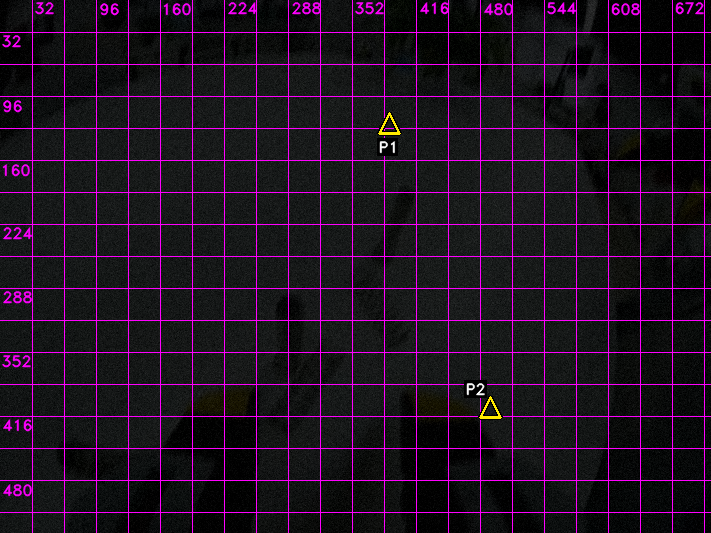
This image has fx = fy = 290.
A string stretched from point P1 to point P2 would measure 0.434m.
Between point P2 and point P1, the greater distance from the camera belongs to point P1.
